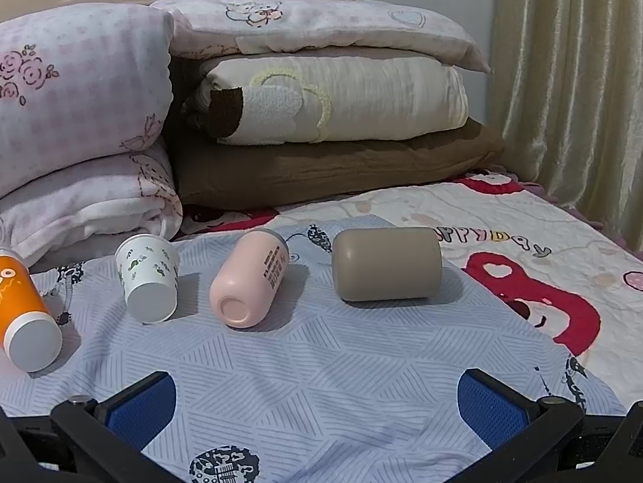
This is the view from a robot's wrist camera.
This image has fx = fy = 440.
**In this photo, which way should my eyes move to go from the taupe cup at pixel (x=387, y=264) to the pink cup at pixel (x=248, y=279), right or left?**
Left.

**Going left to right through the image, is the pink cup at pixel (x=248, y=279) the first of the pink cup at pixel (x=248, y=279) and the taupe cup at pixel (x=387, y=264) you would count?**
Yes.

